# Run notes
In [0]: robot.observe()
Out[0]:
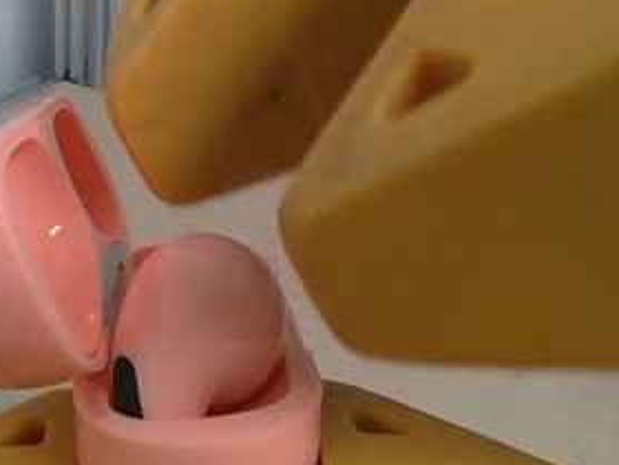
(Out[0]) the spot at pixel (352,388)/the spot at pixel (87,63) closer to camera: the spot at pixel (352,388)
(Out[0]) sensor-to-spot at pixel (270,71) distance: 3.4 inches
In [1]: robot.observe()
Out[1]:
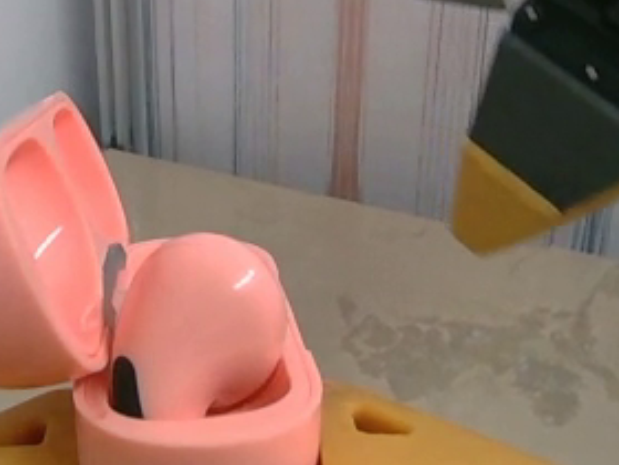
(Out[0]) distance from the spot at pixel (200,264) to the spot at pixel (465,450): 1.1 inches
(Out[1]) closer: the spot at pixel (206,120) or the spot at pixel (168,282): the spot at pixel (168,282)
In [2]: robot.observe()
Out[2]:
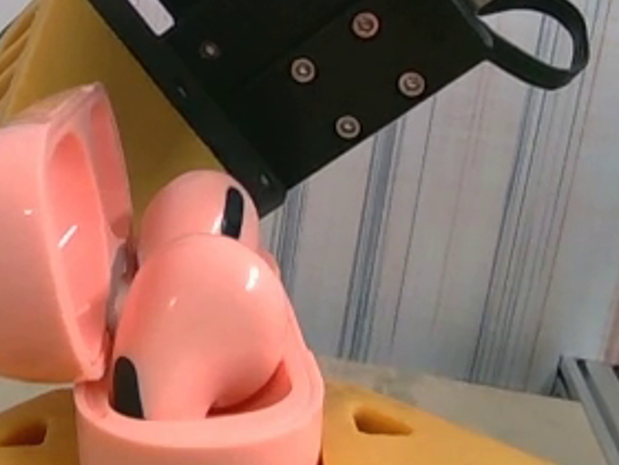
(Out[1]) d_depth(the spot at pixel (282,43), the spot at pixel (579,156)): 21.6 inches
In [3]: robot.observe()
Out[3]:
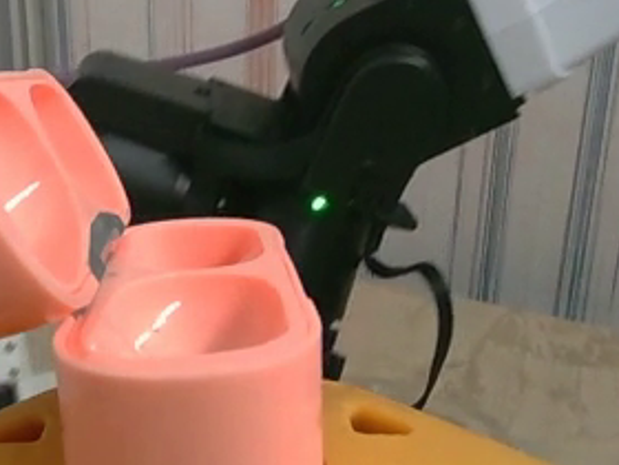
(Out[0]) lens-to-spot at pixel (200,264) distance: 3.0 inches
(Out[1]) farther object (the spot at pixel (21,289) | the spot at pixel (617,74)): the spot at pixel (617,74)
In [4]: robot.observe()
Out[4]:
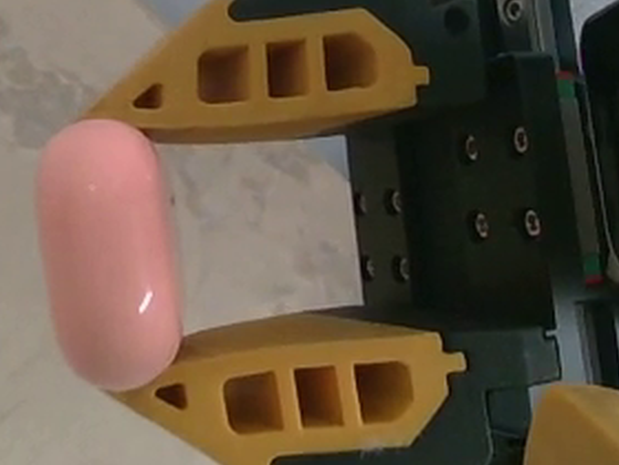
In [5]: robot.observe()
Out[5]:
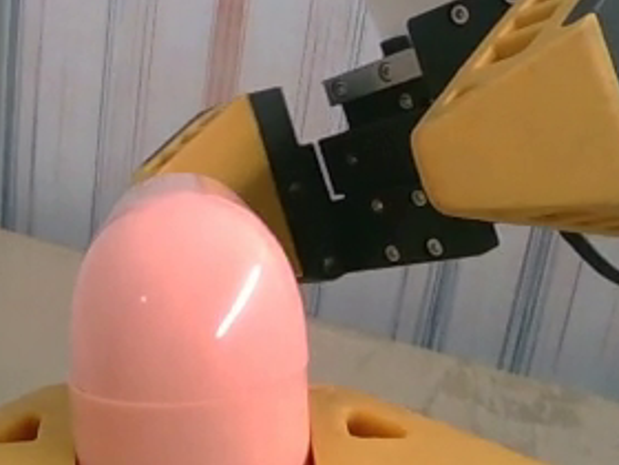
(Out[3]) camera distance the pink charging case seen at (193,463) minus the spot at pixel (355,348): -25.0 inches
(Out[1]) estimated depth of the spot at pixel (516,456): 3.1 inches
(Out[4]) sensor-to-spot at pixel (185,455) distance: 18.4 inches
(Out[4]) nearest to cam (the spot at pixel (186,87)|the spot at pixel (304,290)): the spot at pixel (186,87)
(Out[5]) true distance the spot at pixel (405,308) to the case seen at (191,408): 29.6 inches
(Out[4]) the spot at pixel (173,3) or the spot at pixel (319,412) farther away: the spot at pixel (173,3)
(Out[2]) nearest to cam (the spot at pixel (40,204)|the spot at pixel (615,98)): the spot at pixel (40,204)
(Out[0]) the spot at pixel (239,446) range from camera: 2.7 inches
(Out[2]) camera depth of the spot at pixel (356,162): 29.4 inches
